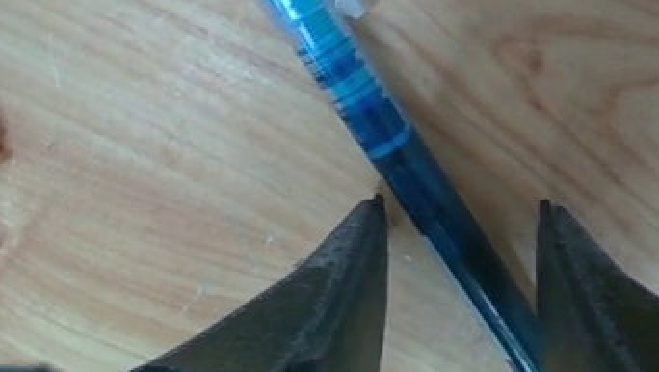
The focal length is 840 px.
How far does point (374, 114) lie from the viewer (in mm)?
139

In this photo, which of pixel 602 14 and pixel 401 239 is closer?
pixel 602 14

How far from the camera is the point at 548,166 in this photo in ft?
0.475

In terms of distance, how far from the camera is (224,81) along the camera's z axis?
0.495 feet

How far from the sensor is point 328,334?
0.091m

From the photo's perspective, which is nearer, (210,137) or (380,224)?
(380,224)

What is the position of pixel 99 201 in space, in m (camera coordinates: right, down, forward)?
(-0.042, 0.003, 0.166)

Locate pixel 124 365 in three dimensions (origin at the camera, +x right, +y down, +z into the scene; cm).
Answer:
(-4.0, 3.6, 18.1)

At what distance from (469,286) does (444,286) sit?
0.011 meters

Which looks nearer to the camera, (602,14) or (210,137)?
(602,14)

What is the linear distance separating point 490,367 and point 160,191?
72 mm

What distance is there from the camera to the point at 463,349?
164 millimetres

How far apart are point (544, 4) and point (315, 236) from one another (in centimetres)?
6.0

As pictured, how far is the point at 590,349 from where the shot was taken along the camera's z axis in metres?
0.085

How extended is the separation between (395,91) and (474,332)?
0.051m

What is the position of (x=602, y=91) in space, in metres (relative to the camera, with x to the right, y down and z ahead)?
(0.047, -0.016, 0.137)

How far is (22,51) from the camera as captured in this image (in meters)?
0.157

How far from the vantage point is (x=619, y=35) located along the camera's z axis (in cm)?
13.3

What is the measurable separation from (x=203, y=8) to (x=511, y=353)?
0.082 meters

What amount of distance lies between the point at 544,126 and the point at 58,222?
94 mm

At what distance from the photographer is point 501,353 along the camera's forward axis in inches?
6.38
